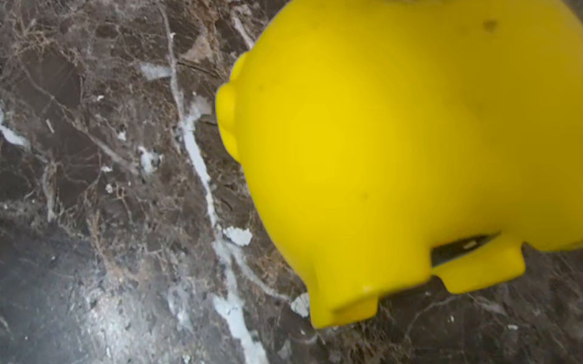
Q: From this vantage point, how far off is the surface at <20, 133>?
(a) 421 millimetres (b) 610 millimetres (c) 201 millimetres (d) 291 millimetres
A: c
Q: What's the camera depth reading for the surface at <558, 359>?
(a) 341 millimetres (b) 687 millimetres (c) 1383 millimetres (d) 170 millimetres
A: d
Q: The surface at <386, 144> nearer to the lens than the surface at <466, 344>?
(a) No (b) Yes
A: b
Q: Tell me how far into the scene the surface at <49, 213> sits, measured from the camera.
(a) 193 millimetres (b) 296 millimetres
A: a
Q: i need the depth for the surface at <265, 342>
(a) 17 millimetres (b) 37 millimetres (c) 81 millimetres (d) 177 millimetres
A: d
